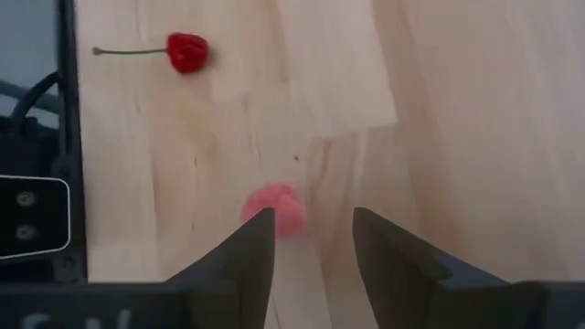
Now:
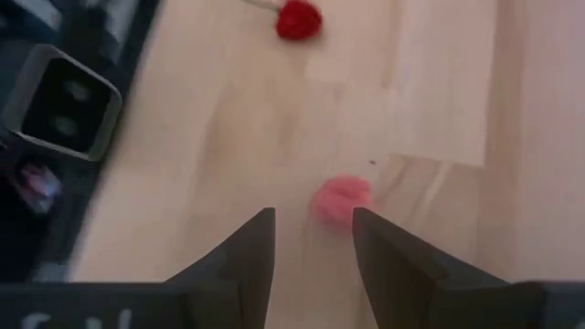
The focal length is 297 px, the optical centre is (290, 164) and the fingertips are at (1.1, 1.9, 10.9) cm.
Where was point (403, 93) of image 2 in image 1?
[301, 81]
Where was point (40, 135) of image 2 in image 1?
[16, 251]
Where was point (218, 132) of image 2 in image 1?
[160, 178]
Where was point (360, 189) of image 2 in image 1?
[278, 194]
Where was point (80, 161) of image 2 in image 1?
[61, 252]
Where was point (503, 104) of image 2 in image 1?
[397, 50]
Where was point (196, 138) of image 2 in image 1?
[144, 192]
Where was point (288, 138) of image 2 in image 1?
[216, 162]
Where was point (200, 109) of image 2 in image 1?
[139, 164]
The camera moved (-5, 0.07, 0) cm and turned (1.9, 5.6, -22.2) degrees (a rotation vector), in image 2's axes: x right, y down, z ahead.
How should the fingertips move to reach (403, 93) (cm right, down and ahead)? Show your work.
Same point in image 1: (301, 81)
Lens distortion: small
Without the rotation = (301, 81) rotated by (-1.9, -5.6, 22.2) degrees = (301, 96)
Parallax in x = 301 - 403 = -102 px
Pixels from centre = 301 - 290 = 11 px
Depth = (focal length · move right - pixels from centre · move ahead) / parallax = (297 · (-5) - 11 · 0) / (-102) = (-1485 - 0) / (-102) = -1485 / (-102) = 14.6 cm
Right of the camera = (x - centre x) · depth / focal length = (403 - 290) · 14.6 / 297 = 5.6 cm
Down from the camera = (y - centre y) · depth / focal length = (93 - 164) · 14.6 / 297 = -3.5 cm
From the fingertips = (right, down, depth) - fingertips = (5.6, -3.5, 14.6) - (1.1, 1.9, 10.9) = (4.5, -5.4, 3.7) cm
Would closing now pinch that exact spot? no
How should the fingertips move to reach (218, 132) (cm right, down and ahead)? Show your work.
Same point in image 1: (160, 178)
Lens distortion: small
Without the rotation = (160, 178) rotated by (-1.9, -5.6, 22.2) degrees = (127, 130)
Parallax in x = 127 - 218 = -91 px
Pixels from centre = 127 - 290 = -163 px
Depth = (focal length · move right - pixels from centre · move ahead) / parallax = (297 · (-5) - (-163) · 0) / (-91) = (-1485 - 0) / (-91) = -1485 / (-91) = 16.3 cm
Right of the camera = (x - centre x) · depth / focal length = (218 - 290) · 16.3 / 297 = -4.0 cm
Down from the camera = (y - centre y) · depth / focal length = (132 - 164) · 16.3 / 297 = -1.8 cm
From the fingertips = (right, down, depth) - fingertips = (-4.0, -1.8, 16.3) - (1.1, 1.9, 10.9) = (-5.1, -3.7, 5.4) cm
Would closing now pinch that exact spot? no
